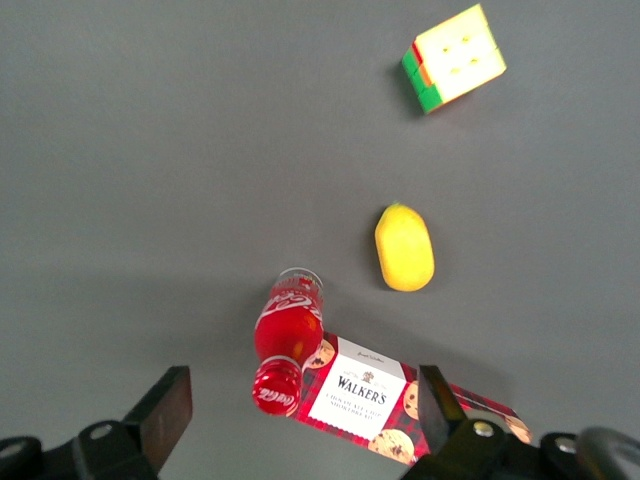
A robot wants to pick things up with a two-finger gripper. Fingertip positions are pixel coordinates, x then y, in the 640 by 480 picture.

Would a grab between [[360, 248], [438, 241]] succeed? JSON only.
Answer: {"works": true}

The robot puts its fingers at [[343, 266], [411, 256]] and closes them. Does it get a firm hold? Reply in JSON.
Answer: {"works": false, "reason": "finger_hits_object"}

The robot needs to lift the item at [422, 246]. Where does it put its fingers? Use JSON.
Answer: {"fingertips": [[366, 253], [434, 238]]}

